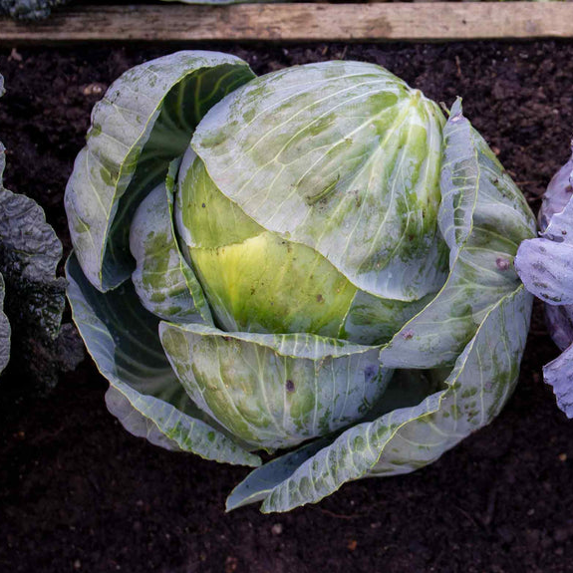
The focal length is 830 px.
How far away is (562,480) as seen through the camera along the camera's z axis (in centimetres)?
217

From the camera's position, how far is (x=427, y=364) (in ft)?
5.18

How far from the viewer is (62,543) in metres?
2.21

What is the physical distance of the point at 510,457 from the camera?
85.7 inches

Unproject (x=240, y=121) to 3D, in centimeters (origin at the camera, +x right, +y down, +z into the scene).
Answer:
(-9, -32, 158)

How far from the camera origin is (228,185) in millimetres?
1524

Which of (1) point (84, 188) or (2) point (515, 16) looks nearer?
(1) point (84, 188)

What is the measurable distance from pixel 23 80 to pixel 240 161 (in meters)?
0.96

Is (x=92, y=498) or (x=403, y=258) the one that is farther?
(x=92, y=498)

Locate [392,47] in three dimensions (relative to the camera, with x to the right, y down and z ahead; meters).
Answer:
(0.28, -0.62, 2.15)

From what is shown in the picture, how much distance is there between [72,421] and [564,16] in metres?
1.65

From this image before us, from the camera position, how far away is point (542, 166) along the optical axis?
2.19m

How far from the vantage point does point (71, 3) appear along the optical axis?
2.20 meters

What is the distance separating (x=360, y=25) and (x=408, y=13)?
13cm

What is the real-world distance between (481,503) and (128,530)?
0.92 metres

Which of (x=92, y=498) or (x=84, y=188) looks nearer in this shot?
(x=84, y=188)

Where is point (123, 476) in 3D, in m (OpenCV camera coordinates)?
(-0.43, 0.50, 2.22)

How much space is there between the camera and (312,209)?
1.50 meters

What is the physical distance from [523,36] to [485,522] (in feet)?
4.10

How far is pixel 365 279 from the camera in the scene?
1.53 meters

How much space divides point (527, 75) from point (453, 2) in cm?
27
